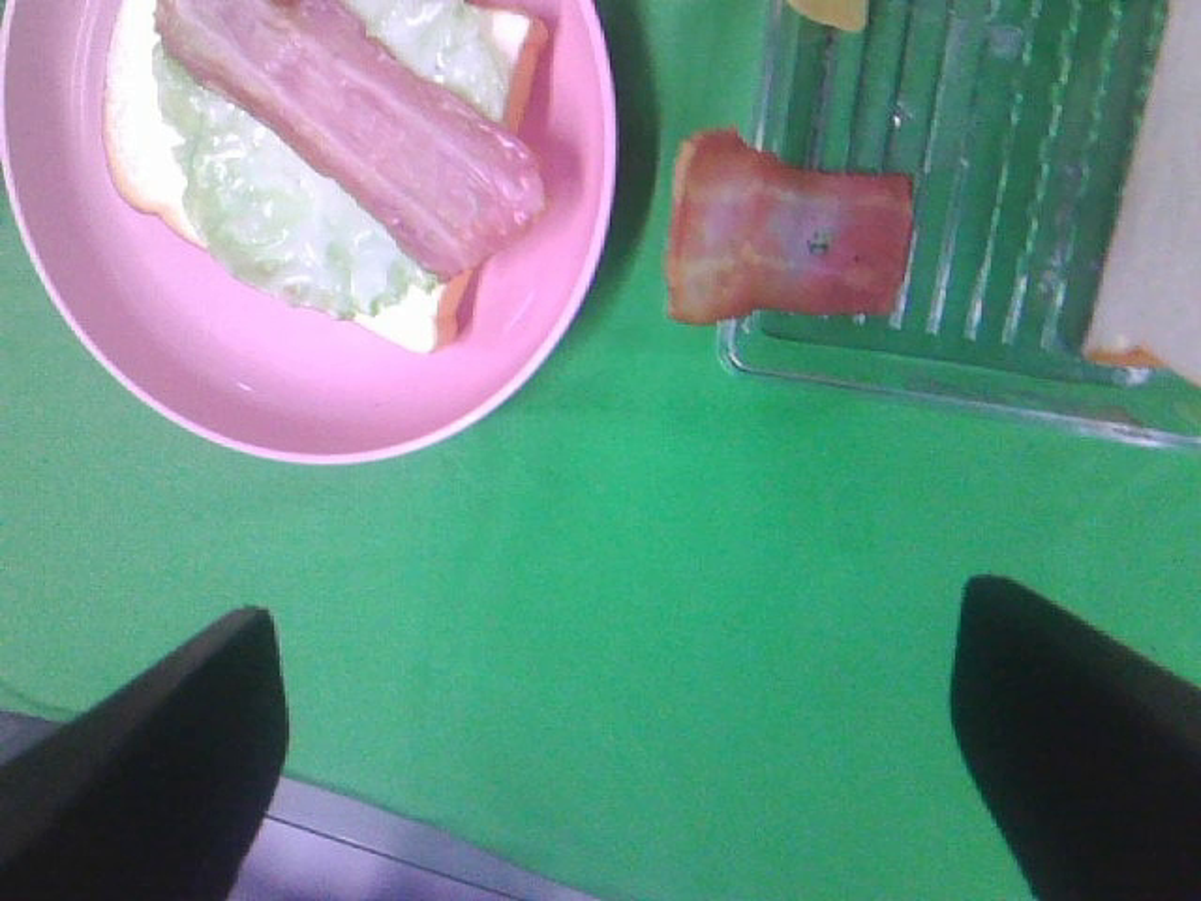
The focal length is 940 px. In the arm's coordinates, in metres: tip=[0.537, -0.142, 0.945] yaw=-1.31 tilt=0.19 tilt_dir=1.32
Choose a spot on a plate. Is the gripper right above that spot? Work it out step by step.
Plate: at (265, 376)
Going straight down, the gripper lands at: (701, 369)
Offset right in the picture ≈ -0.152 m
Offset up in the picture ≈ -0.009 m
Picture right, in the arm's axes = (cos(yaw), sin(yaw)) = (cos(-1.31), sin(-1.31)) = (0.258, -0.966)
Picture up, in the arm's axes = (-sin(yaw), cos(yaw)) = (0.966, 0.258)
Move = offset right · picture right + offset up · picture up = -0.152 · (0.258, -0.966) + (-0.009) · (0.966, 0.258) = (-0.048, 0.145) m
New position = tip + move = (0.537, -0.142) + (-0.048, 0.145) = (0.489, 0.003) m
Length of the move = √((-0.048)² + 0.145²) = 0.153 m
Lined up (within 0.02 m)? 0.153 ≥ 0.02, so no
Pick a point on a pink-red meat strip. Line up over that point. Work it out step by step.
Pink-red meat strip: at (453, 183)
Going straight down, the gripper lands at: (701, 369)
Offset right in the picture ≈ -0.076 m
Offset up in the picture ≈ 0.060 m
Picture right, in the arm's axes = (cos(yaw), sin(yaw)) = (cos(-1.31), sin(-1.31)) = (0.258, -0.966)
Picture up, in the arm's axes = (-sin(yaw), cos(yaw)) = (0.966, 0.258)
Move = offset right · picture right + offset up · picture up = -0.076 · (0.258, -0.966) + 0.060 · (0.966, 0.258) = (0.038, 0.089) m
New position = tip + move = (0.537, -0.142) + (0.038, 0.089) = (0.575, -0.053) m
Length of the move = √(0.038² + 0.089²) = 0.097 m
Lined up before the move (within 0.02 m)? 0.097 ≥ 0.02, so no
